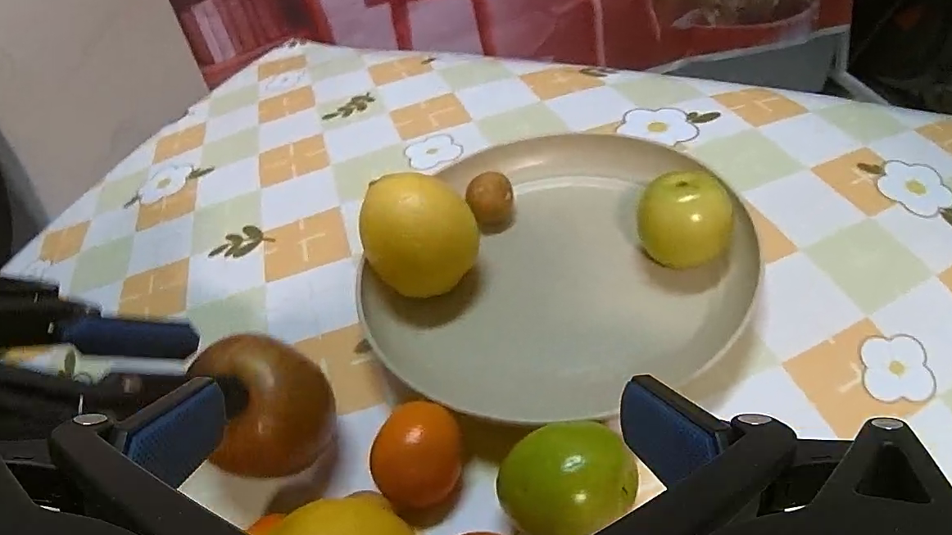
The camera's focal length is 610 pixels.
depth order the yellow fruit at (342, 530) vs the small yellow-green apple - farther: small yellow-green apple
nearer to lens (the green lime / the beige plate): green lime
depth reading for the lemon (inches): 11.1
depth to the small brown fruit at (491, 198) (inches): 13.0
